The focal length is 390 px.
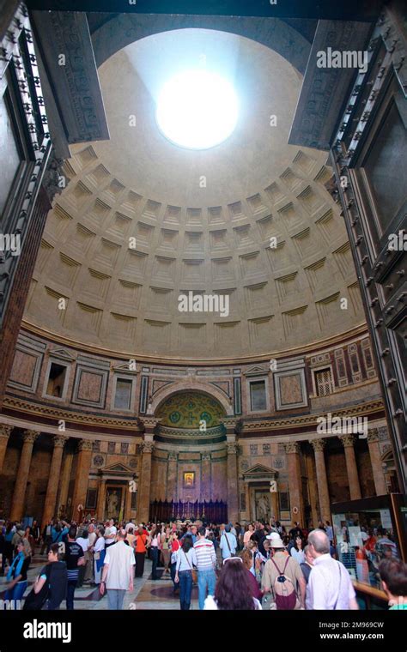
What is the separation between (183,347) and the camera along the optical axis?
29.9 meters

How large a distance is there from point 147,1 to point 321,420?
2233cm

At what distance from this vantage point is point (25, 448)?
21656 mm

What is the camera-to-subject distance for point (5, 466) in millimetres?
21828

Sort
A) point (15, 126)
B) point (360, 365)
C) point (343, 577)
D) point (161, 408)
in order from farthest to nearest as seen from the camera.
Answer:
point (161, 408) > point (360, 365) > point (15, 126) > point (343, 577)

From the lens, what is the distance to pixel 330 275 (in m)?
26.7

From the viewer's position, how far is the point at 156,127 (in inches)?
1008

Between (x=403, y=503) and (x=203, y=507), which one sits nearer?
(x=403, y=503)

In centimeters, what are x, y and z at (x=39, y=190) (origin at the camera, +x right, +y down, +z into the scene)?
(-406, -334, 952)

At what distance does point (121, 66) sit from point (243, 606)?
26677 mm

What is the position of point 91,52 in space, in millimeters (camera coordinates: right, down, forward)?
(-2789, -6807, 9602)

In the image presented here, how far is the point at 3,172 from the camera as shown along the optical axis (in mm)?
7902

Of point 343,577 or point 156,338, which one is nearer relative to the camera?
point 343,577

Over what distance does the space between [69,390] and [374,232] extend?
70.9 ft

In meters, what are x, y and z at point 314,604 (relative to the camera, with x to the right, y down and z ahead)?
(1.08, 2.69, 3.73)

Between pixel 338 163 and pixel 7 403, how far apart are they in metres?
19.9

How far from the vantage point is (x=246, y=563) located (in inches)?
306

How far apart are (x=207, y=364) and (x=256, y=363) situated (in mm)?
3660

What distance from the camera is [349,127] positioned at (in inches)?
397

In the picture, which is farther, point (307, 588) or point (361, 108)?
point (361, 108)

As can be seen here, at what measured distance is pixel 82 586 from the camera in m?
11.2

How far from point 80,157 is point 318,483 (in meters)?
24.8

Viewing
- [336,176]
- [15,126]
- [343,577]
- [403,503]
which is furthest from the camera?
[336,176]
